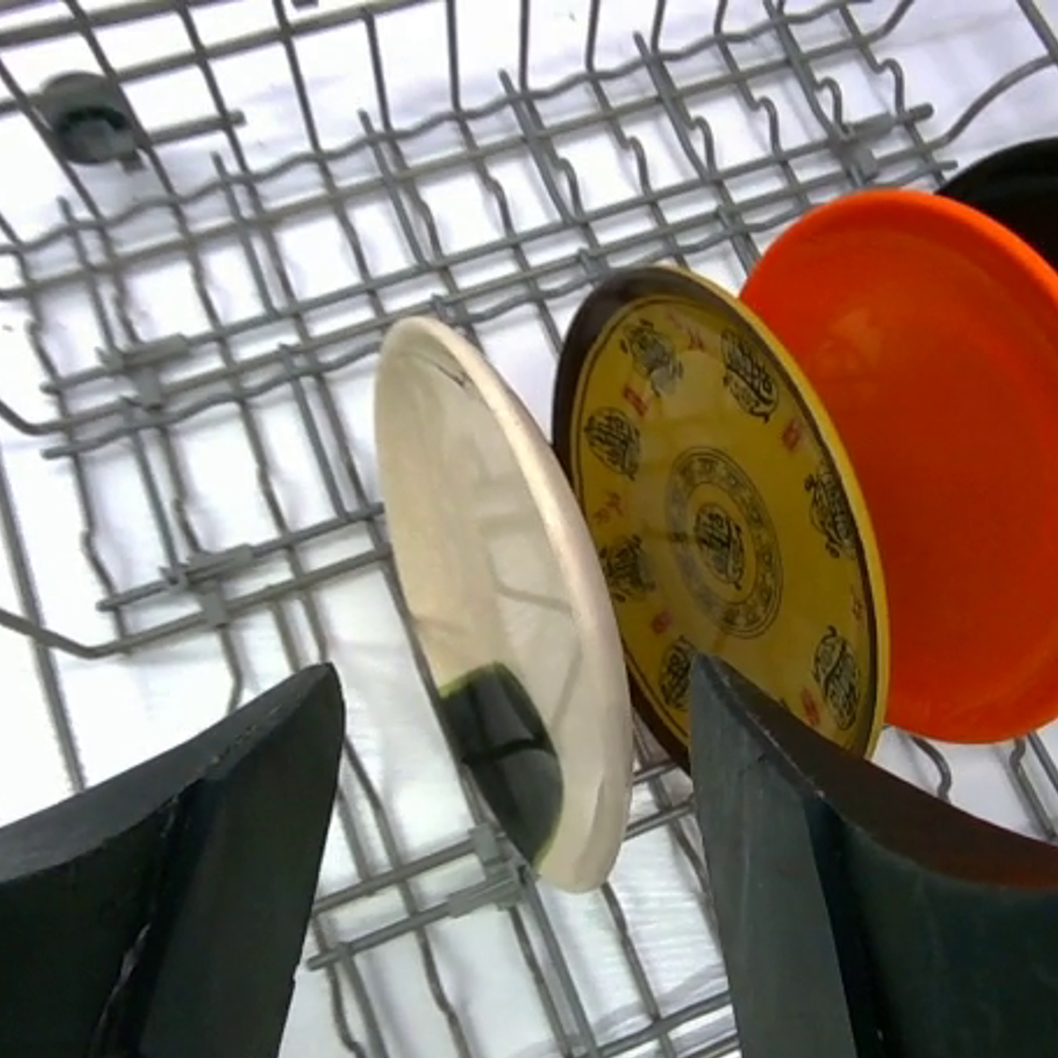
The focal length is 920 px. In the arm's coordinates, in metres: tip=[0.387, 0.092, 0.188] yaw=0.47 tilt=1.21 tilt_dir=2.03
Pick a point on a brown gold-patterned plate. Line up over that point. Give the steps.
Brown gold-patterned plate: pixel (698, 447)
Where the gripper would land: (517, 766)
Gap right in the picture ≈ 0.049 m
Gap up in the picture ≈ 0.081 m
Picture right, in the arm's axes = (cos(yaw), sin(yaw)) = (cos(0.47), sin(0.47)) = (0.892, 0.453)
Picture up, in the arm's axes = (-sin(yaw), cos(yaw)) = (-0.453, 0.892)
Move = gap right × picture right + gap up × picture up = 0.049 × (0.892, 0.453) + 0.081 × (-0.453, 0.892) = (0.007, 0.094) m
Target = tip + move = (0.387, 0.092) + (0.007, 0.094) = (0.394, 0.186) m
Distance to move = √(0.007² + 0.094²) = 0.094 m
Lined up to begin with (within 0.02 m)? 0.094 ≥ 0.02, so no
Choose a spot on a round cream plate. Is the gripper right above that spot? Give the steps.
Round cream plate: pixel (466, 591)
Where the gripper would land: (517, 766)
Gap right in the picture ≈ -0.014 m
Gap up in the picture ≈ 0.049 m
Picture right, in the arm's axes = (cos(yaw), sin(yaw)) = (cos(0.47), sin(0.47)) = (0.892, 0.453)
Picture up, in the arm's axes = (-sin(yaw), cos(yaw)) = (-0.453, 0.892)
Move = gap right × picture right + gap up × picture up = -0.014 × (0.892, 0.453) + 0.049 × (-0.453, 0.892) = (-0.035, 0.037) m
Target = tip + move = (0.387, 0.092) + (-0.035, 0.037) = (0.352, 0.129) m
Distance to move = √((-0.035)² + 0.037²) = 0.051 m
Lined up (within 0.02 m)? 0.051 ≥ 0.02, so no
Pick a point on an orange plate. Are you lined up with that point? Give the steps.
Orange plate: pixel (963, 373)
Where the gripper would land: (517, 766)
Gap right in the picture ≈ 0.111 m
Gap up in the picture ≈ 0.087 m
Picture right, in the arm's axes = (cos(yaw), sin(yaw)) = (cos(0.47), sin(0.47)) = (0.892, 0.453)
Picture up, in the arm's axes = (-sin(yaw), cos(yaw)) = (-0.453, 0.892)
Move = gap right × picture right + gap up × picture up = 0.111 × (0.892, 0.453) + 0.087 × (-0.453, 0.892) = (0.060, 0.128) m
Target = tip + move = (0.387, 0.092) + (0.060, 0.128) = (0.447, 0.220) m
Distance to move = √(0.060² + 0.128²) = 0.141 m
Lined up (within 0.02 m)? 0.141 ≥ 0.02, so no
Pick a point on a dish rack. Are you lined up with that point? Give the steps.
Dish rack: pixel (131, 273)
Where the gripper would land: (517, 766)
Gap right in the picture ≈ -0.142 m
Gap up in the picture ≈ 0.183 m
Picture right, in the arm's axes = (cos(yaw), sin(yaw)) = (cos(0.47), sin(0.47)) = (0.892, 0.453)
Picture up, in the arm's axes = (-sin(yaw), cos(yaw)) = (-0.453, 0.892)
Move = gap right × picture right + gap up × picture up = -0.142 × (0.892, 0.453) + 0.183 × (-0.453, 0.892) = (-0.210, 0.099) m
Target = tip + move = (0.387, 0.092) + (-0.210, 0.099) = (0.177, 0.191) m
Distance to move = √((-0.210)² + 0.099²) = 0.232 m
Lined up (within 0.02 m)? 0.232 ≥ 0.02, so no
